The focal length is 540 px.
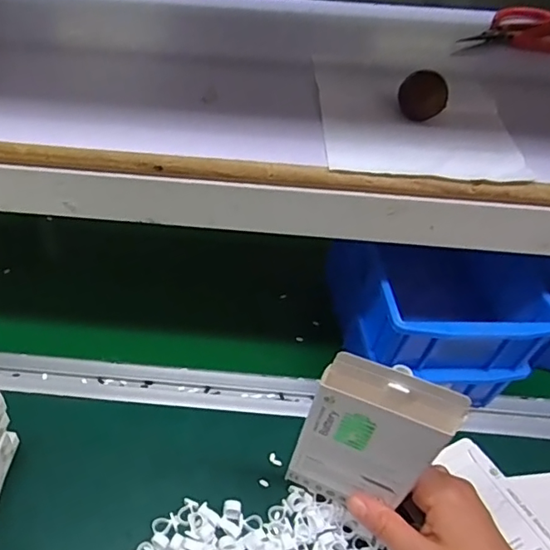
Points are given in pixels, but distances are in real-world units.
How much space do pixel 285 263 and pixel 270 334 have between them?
89mm

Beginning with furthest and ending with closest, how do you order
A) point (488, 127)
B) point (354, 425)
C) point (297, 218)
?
point (297, 218)
point (488, 127)
point (354, 425)

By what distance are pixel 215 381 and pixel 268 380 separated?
49mm

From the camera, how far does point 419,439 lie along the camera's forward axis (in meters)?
0.33

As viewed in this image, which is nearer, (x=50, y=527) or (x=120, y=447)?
(x=50, y=527)

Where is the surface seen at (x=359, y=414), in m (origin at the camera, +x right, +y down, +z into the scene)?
(0.048, 0.085, 0.329)

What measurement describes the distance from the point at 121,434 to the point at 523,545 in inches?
12.60

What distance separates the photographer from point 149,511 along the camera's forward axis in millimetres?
390

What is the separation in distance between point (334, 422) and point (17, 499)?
0.25 meters

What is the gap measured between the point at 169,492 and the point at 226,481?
4.6 centimetres

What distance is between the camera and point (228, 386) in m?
0.49

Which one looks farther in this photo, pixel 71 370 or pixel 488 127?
pixel 71 370

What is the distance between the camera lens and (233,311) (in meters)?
0.66

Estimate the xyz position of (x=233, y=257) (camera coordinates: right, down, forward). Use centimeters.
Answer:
(-5.5, -2.0, 65.4)

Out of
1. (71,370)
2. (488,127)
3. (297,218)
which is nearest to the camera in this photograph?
(488,127)

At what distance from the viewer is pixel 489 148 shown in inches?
15.29

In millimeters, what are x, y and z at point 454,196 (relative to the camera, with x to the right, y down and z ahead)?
(111, -49, 370)

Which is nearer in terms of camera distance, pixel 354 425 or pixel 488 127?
pixel 354 425

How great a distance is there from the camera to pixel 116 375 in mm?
483

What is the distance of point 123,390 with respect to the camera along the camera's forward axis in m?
0.47

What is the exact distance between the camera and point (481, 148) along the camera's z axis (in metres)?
0.39

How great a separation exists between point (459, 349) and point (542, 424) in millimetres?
148

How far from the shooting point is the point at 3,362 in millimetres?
469
